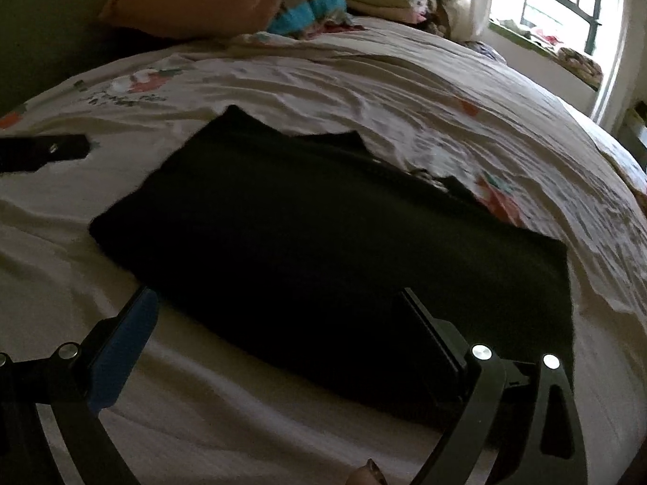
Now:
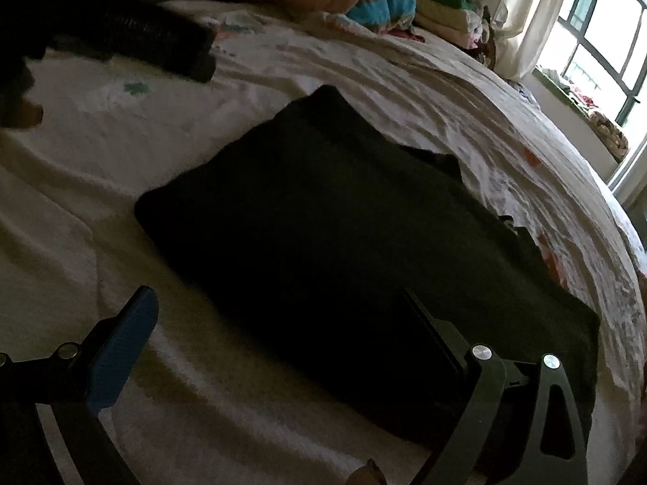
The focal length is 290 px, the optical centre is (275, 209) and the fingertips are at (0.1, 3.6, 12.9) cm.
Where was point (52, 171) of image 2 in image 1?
[32, 217]
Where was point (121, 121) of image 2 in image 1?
[74, 173]
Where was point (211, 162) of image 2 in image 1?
[141, 188]
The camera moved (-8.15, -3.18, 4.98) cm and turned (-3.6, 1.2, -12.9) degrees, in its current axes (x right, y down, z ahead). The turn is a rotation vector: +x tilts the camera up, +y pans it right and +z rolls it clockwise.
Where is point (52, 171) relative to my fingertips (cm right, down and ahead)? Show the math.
Match in image 1: (32, 217)
Lens distortion: too large to triangulate
Estimated depth ≈ 15.1 cm
Right of the camera ≈ -15.0 cm
Down from the camera ≈ -2.6 cm
Offset = (right, down, depth) - fingertips = (-15.0, -2.6, 15.1) - (0.1, 3.6, 12.9) = (-15.1, -6.2, 2.2) cm
Would closing now pinch that exact spot? no
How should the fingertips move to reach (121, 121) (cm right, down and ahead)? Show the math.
Match in image 1: (74, 173)
Lens distortion: too large to triangulate
Estimated depth ≈ 21.1 cm
Right of the camera ≈ -13.0 cm
Down from the camera ≈ -7.4 cm
Offset = (right, down, depth) - fingertips = (-13.0, -7.4, 21.1) - (0.1, 3.6, 12.9) = (-13.1, -11.0, 8.2) cm
Would closing now pinch that exact spot? no
